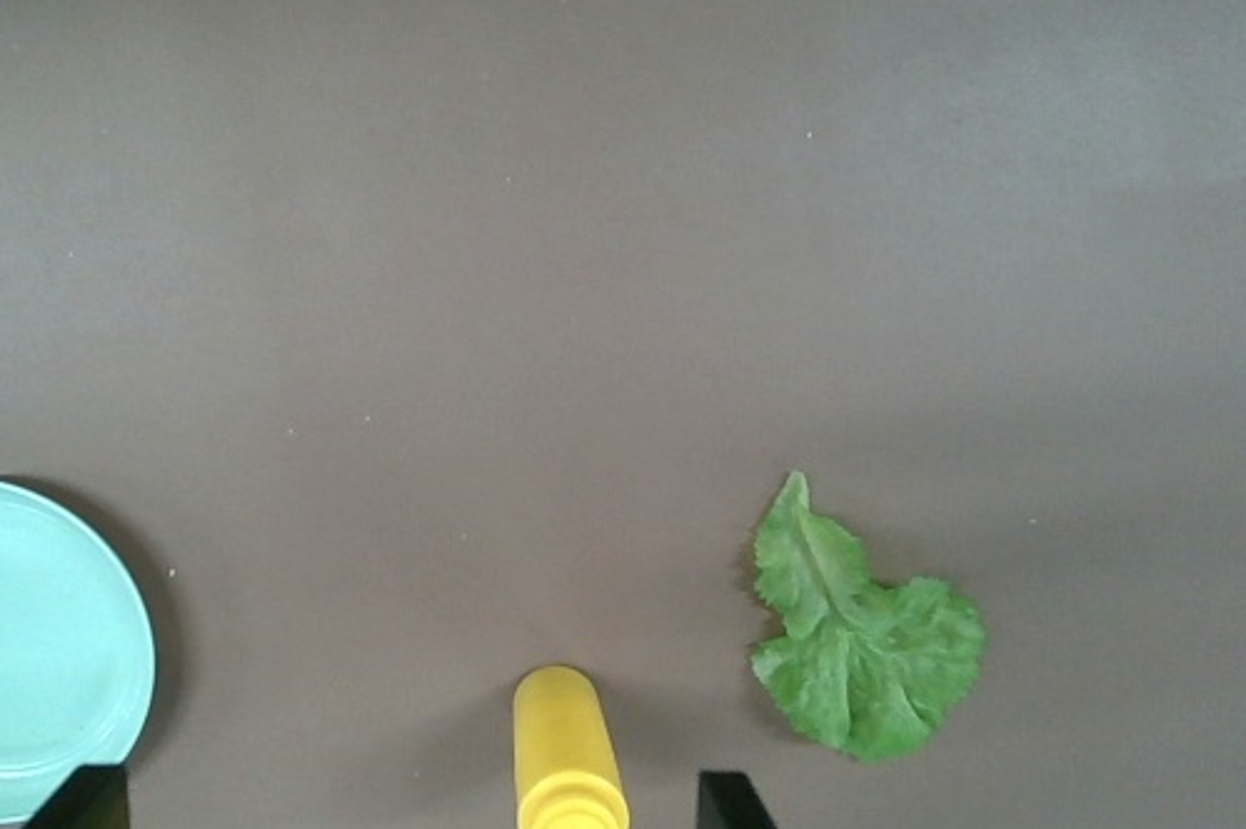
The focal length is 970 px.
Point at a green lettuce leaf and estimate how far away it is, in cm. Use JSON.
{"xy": [870, 662], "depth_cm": 53.3}
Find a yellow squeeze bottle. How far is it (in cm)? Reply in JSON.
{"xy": [565, 772], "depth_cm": 41.8}
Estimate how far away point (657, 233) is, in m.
0.511
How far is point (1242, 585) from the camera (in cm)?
53.3
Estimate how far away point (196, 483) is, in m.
0.534
